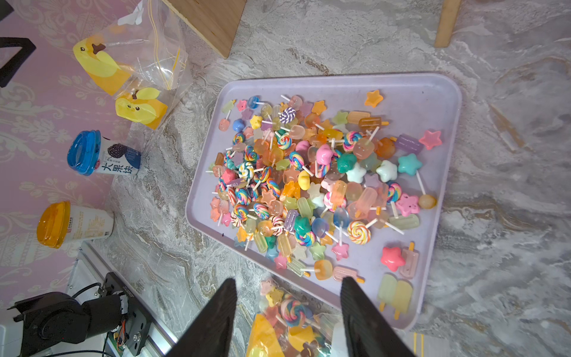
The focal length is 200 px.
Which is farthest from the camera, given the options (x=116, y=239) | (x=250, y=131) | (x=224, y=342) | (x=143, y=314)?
(x=116, y=239)

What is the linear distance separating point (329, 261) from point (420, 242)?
0.102 meters

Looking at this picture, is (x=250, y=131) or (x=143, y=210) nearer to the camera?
(x=250, y=131)

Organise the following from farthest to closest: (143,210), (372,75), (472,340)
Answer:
(143,210)
(372,75)
(472,340)

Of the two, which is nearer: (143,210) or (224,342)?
(224,342)

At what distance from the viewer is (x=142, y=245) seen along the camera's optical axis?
45.2 centimetres

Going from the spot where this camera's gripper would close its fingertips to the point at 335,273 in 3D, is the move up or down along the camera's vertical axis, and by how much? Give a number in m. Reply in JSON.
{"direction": "down", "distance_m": 0.062}

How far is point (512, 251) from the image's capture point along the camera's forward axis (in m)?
0.182

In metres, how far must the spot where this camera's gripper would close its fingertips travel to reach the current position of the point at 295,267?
0.188

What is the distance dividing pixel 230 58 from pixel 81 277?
2.241ft

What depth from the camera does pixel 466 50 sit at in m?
0.228

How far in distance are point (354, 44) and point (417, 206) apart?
0.230 meters

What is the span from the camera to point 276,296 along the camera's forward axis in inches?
10.21

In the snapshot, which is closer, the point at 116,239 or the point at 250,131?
the point at 250,131

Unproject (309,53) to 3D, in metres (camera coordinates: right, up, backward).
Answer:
(0.040, 0.188, -0.332)

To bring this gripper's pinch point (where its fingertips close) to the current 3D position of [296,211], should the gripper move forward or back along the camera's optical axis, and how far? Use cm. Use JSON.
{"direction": "forward", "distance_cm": 17.1}

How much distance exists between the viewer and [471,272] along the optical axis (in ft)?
0.631

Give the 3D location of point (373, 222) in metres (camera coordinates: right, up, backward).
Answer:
(0.099, -0.050, -0.225)

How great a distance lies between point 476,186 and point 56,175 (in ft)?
2.834

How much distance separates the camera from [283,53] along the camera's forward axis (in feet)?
1.180

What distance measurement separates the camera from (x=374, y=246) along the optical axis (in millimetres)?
233

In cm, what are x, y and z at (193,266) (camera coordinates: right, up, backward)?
(-16.8, -15.5, -36.6)

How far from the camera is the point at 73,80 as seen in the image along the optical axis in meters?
0.523

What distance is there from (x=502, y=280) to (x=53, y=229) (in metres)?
0.738

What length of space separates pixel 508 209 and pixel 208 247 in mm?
398

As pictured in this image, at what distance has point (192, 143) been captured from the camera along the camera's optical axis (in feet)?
1.434

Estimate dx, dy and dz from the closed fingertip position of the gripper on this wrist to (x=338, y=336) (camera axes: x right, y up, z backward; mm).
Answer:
(52, -97, -101)
